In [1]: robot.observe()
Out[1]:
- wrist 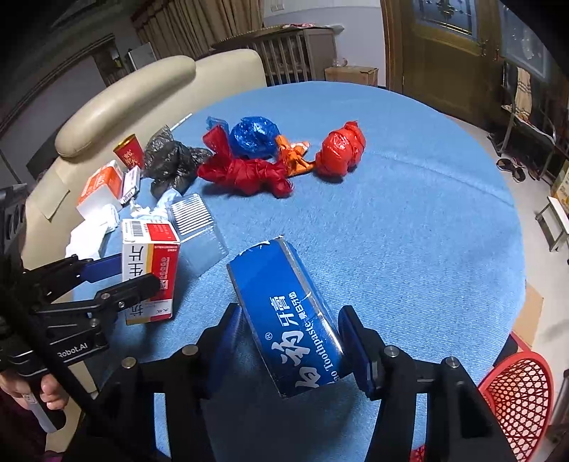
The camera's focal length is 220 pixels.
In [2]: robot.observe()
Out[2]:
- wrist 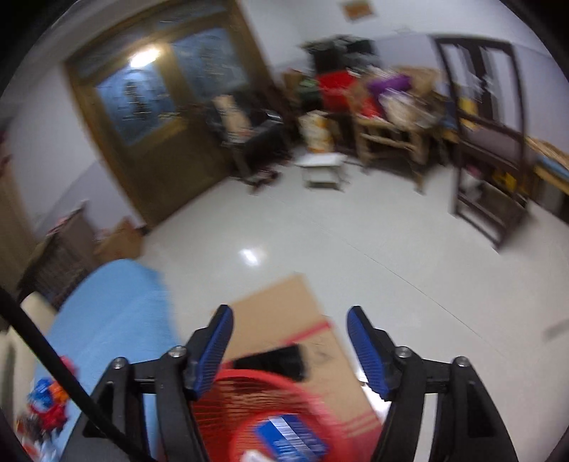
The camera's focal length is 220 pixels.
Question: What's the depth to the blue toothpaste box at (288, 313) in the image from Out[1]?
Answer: 109 mm

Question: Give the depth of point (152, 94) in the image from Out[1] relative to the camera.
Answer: 424 mm

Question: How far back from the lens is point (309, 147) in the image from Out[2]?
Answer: 1982 mm

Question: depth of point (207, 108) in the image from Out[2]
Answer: 1918 mm

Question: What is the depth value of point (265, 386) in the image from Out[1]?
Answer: 141 mm

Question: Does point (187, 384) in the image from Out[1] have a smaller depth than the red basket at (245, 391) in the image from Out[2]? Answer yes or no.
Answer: Yes

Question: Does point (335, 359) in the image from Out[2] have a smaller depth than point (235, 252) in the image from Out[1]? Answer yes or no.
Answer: No

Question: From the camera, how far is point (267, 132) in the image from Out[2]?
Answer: 1805 mm

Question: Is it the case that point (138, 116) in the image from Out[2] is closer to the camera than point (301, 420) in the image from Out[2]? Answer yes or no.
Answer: No

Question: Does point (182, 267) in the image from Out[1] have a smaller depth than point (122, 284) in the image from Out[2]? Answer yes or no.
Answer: Yes

